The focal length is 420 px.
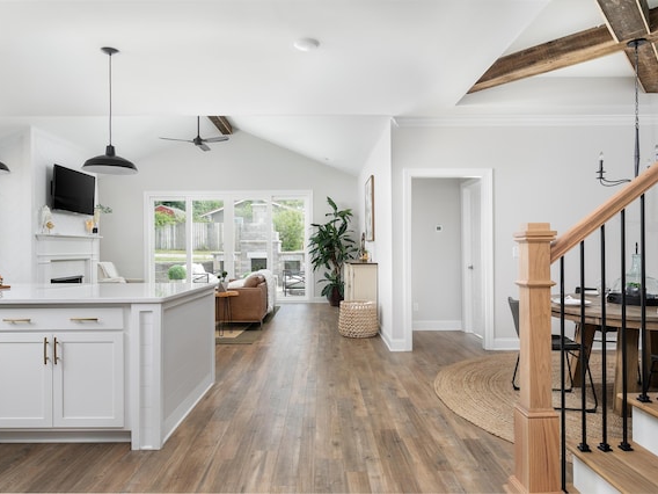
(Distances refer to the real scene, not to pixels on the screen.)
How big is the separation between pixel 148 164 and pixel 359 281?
5583 millimetres

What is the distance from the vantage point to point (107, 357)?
2.43 meters

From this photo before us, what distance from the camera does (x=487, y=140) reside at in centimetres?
476

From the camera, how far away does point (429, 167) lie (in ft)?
15.6

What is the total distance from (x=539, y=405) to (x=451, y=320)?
4.16 meters

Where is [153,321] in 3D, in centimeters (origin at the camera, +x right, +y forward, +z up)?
(-100, 242, -43)

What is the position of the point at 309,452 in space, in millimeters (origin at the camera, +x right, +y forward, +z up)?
(-106, 2357, -1143)

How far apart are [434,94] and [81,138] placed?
5900 mm

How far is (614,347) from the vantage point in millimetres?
4784

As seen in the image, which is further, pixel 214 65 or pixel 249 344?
pixel 249 344

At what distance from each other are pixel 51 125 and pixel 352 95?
16.0ft

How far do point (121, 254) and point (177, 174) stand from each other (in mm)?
2068

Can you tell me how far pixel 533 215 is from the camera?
4.77m

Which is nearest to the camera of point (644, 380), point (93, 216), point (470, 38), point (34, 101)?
point (644, 380)

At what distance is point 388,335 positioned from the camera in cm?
497

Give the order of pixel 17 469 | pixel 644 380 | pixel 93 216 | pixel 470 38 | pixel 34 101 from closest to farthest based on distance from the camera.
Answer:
1. pixel 644 380
2. pixel 17 469
3. pixel 470 38
4. pixel 34 101
5. pixel 93 216

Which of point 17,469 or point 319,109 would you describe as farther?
point 319,109

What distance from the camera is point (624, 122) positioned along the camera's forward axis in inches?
188

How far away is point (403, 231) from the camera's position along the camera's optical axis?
15.6 feet

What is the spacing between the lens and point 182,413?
282cm

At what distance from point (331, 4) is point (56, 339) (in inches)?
98.8

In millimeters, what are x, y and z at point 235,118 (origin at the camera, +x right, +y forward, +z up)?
(-1738, 7888, 2387)

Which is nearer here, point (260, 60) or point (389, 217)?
point (260, 60)
